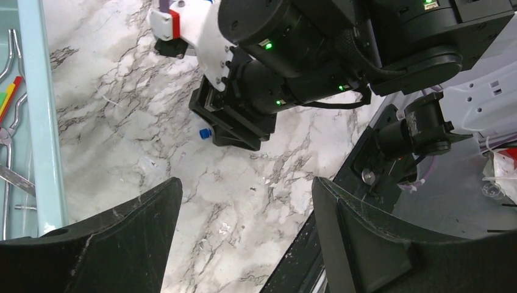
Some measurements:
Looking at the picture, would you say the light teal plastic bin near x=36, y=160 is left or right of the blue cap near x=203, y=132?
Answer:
left
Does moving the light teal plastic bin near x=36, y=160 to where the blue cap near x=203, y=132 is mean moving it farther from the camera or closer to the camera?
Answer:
farther
